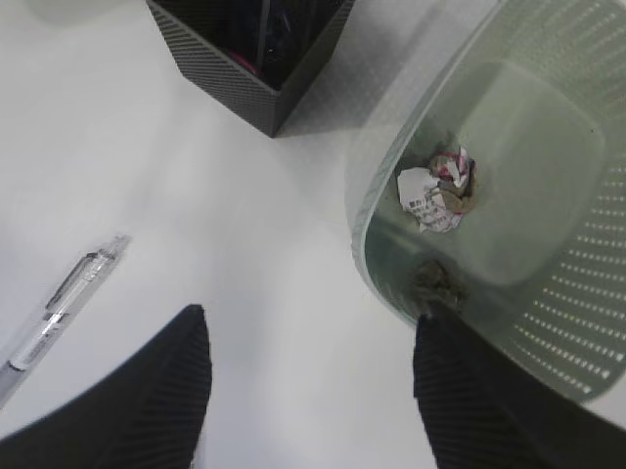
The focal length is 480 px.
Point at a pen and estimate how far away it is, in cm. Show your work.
Pixel: (92, 269)
Edge pixels: (45, 307), (67, 324)
Size in pixels = √((67 − 45)² + (324 − 307)²) = 28 px
True size ≈ 1.6 cm
Distance = focal length × true size / size in pixels = 480 × 1.6 / 28 = 27.4 cm
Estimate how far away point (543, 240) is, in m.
0.324
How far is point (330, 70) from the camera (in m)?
0.318
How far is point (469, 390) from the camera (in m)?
0.085
